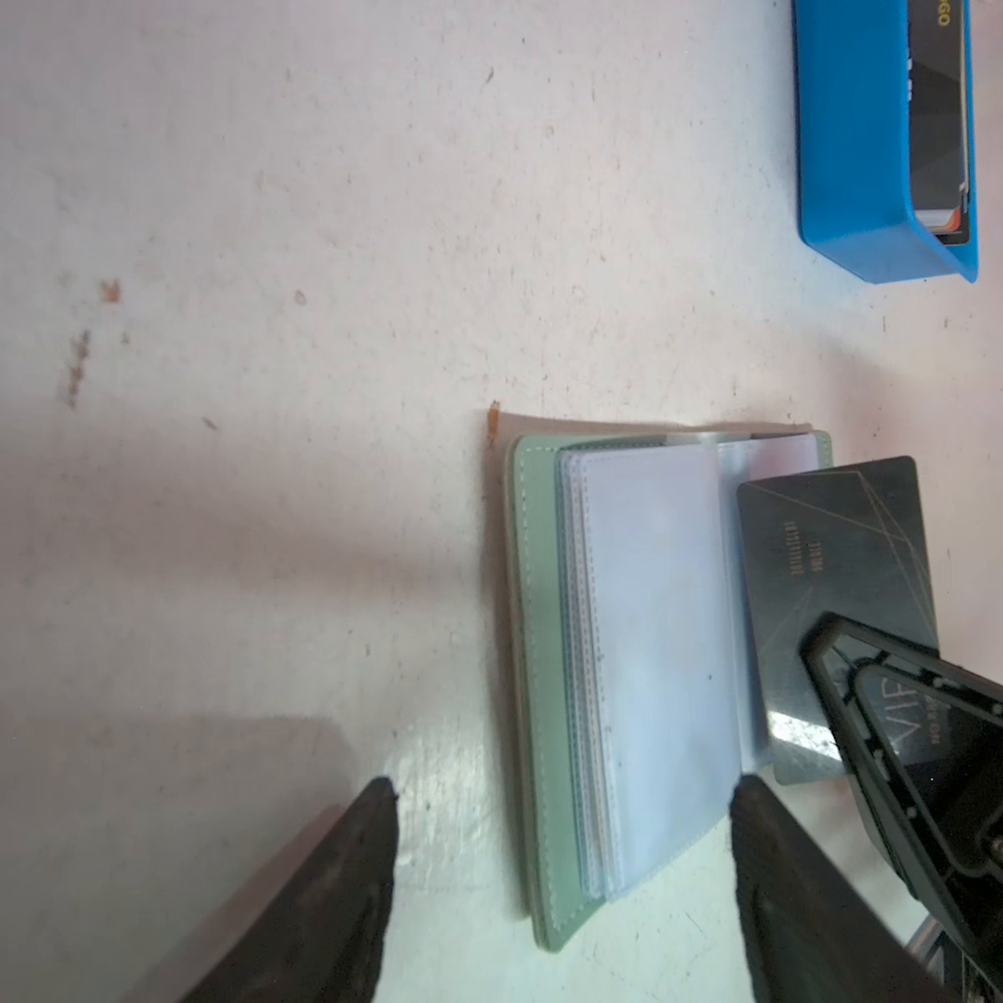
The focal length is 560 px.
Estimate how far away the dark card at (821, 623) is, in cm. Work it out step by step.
Physical size ≈ 5.3 cm
Opposite edges: (752, 632), (933, 609)
Size in the image = √((933 - 752)² + (632 - 609)²) = 182 px
Distance from the camera = focal length × physical size / size in the image = 560 × 5.3 / 182 = 16.3 cm
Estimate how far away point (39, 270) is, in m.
0.075
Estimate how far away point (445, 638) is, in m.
0.114
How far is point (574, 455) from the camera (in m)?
0.123
